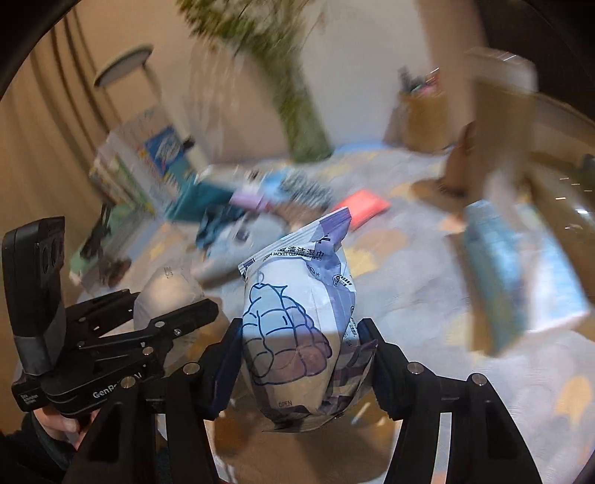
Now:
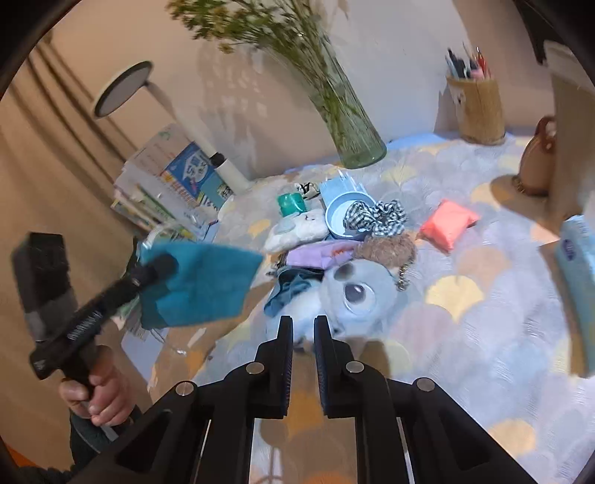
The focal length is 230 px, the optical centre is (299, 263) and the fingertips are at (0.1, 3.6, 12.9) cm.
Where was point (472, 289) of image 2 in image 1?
[367, 260]
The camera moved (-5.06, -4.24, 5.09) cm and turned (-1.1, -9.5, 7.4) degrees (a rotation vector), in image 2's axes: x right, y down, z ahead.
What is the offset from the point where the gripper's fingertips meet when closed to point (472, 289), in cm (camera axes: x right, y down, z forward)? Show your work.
Same point in image 1: (367, 260)
Lens distortion: too large to triangulate
Depth ~ 16.4 cm
Right of the camera ~ 15.6 cm
Down from the camera ~ 2.4 cm
Offset = (right, down, depth) - fingertips = (15.6, 2.4, 16.4) - (0.1, 3.6, 12.9) = (15.5, -1.2, 3.5) cm
Between the fingers? no
